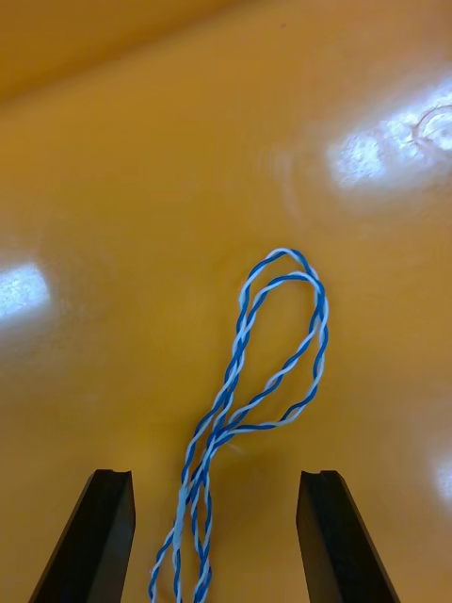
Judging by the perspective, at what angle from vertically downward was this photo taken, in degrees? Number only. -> 8
